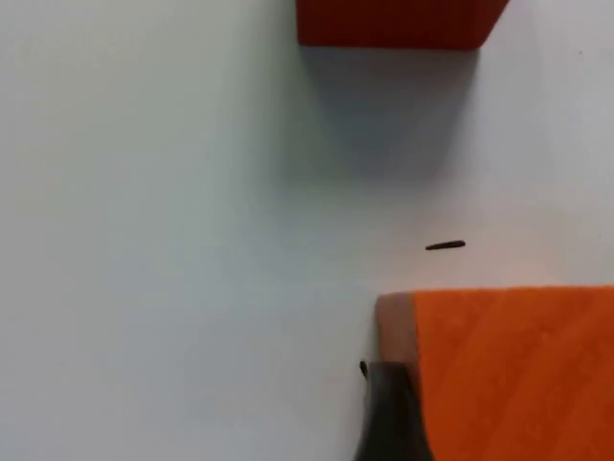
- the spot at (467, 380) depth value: 9.4 cm.
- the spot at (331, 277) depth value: 14.9 cm.
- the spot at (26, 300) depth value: 14.8 cm.
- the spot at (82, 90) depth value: 15.3 cm.
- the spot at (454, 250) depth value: 15.0 cm.
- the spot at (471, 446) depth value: 9.3 cm.
